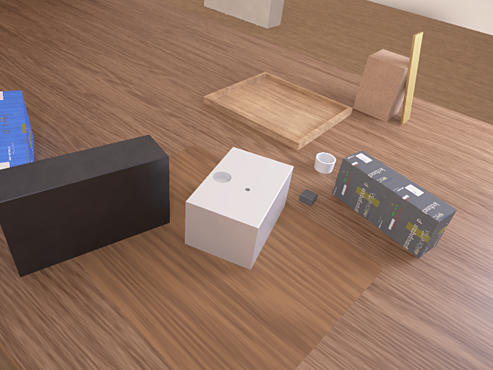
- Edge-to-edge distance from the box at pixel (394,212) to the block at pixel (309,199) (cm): 3.4 cm
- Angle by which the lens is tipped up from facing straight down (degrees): 52 degrees
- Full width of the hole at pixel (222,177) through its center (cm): 2.5 cm
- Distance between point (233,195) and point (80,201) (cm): 17.6 cm
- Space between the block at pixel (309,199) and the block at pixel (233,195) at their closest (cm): 2.6 cm
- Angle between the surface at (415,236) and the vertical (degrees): 0 degrees
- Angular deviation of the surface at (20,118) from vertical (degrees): 65 degrees
